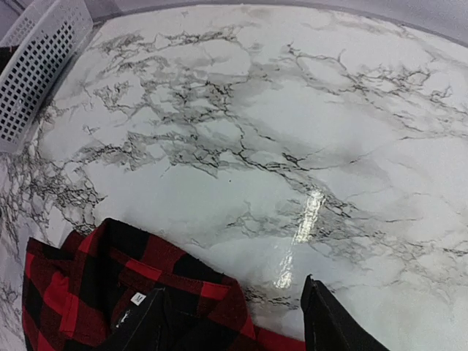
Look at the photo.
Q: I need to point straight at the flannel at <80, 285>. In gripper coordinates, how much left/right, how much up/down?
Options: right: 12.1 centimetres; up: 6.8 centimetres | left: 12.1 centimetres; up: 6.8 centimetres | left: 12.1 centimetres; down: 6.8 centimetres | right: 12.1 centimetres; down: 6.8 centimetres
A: left: 12.1 centimetres; down: 6.8 centimetres
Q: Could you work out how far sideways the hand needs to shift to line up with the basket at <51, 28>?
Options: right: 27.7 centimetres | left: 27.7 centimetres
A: left: 27.7 centimetres
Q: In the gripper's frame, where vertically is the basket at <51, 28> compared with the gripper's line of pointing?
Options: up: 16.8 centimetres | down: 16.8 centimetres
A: up: 16.8 centimetres
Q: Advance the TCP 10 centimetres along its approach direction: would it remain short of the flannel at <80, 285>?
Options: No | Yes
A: No
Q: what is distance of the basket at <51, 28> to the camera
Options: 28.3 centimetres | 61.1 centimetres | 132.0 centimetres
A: 28.3 centimetres
